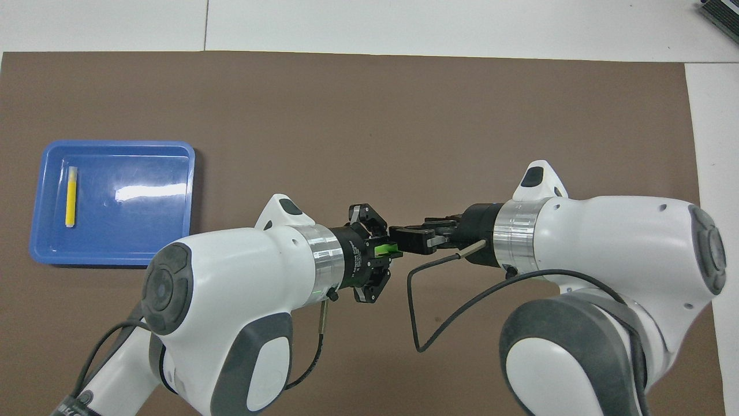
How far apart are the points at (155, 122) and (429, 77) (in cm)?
63.9
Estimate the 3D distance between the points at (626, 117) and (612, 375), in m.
0.849
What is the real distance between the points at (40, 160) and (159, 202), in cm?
27.8
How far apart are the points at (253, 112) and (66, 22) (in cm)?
50.7
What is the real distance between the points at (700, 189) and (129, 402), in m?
1.131
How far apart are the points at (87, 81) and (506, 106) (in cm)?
98.2
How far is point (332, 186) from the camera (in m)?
0.891
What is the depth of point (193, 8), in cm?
94.0
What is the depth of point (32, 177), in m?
0.883
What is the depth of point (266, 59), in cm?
92.8
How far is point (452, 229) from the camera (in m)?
0.486
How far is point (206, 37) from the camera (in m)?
0.934
